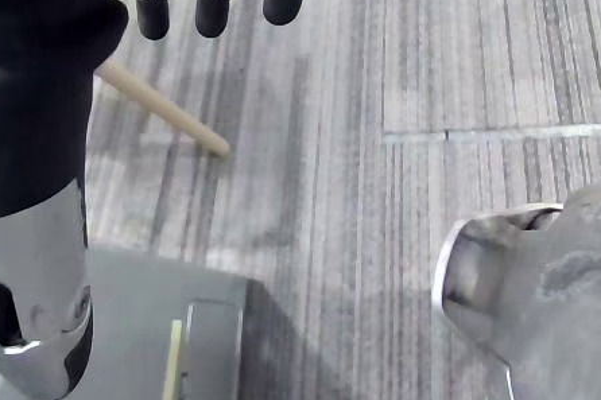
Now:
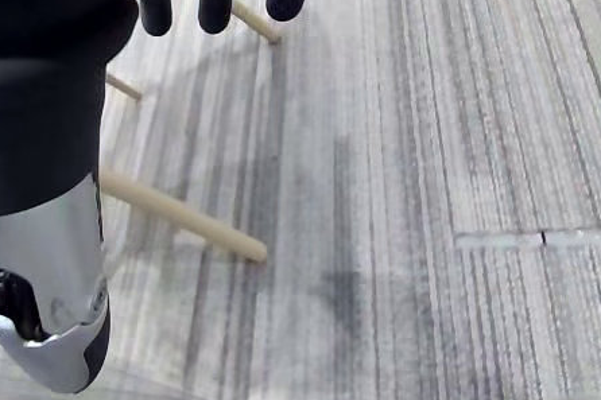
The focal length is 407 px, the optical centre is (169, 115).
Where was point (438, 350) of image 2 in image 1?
[360, 213]
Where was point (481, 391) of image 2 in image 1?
[387, 238]
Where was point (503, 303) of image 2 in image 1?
[411, 180]
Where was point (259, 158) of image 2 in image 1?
[227, 70]
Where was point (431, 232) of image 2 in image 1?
[366, 131]
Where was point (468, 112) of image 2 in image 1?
[408, 41]
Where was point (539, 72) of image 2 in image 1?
[467, 13]
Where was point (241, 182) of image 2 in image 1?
[208, 90]
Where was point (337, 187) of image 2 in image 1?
[294, 97]
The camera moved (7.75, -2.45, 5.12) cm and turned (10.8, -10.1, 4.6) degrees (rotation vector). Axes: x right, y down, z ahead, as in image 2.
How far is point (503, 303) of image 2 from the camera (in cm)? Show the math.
Same point in image 1: (411, 180)
Lens distortion: small
With the camera's turn undone = (411, 180) rotated by (-10.8, 10.1, -4.6) degrees = (546, 250)
Disparity in y = 250 - 303 = -53 px
Pixels from centre = 250 - 115 = 135 px
Depth = (focal length * move down - pixels from centre * move ahead) / disparity = (407 * (-2.45) - 135 * 5.12) / (-53) = (-997.15 - 691.2) / (-53) = -1688.35 / (-53) = 31.9 cm
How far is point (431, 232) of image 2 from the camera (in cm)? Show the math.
Same point in image 1: (366, 131)
Lens distortion: small
With the camera's turn undone = (366, 131) rotated by (-10.8, 10.1, -4.6) degrees = (474, 194)
Disparity in x = 474 - 431 = 43 px
Pixels from centre = 474 - 169 = 305 px
Depth = (focal length * move right - pixels from centre * move ahead) / disparity = (407 * 7.75 - 305 * 5.12) / 43 = (3154.25 - 1561.6) / 43 = 1592.65 / 43 = 37.0 cm
